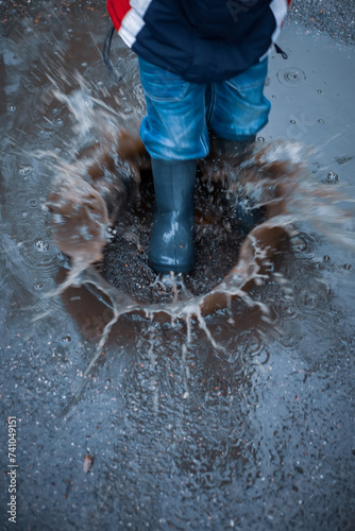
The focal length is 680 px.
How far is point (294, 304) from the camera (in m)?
1.222
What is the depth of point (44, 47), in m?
1.593
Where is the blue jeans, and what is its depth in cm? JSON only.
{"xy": [200, 110], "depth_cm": 112.5}
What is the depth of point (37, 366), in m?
1.157
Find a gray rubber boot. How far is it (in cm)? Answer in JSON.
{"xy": [173, 217], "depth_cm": 125.6}
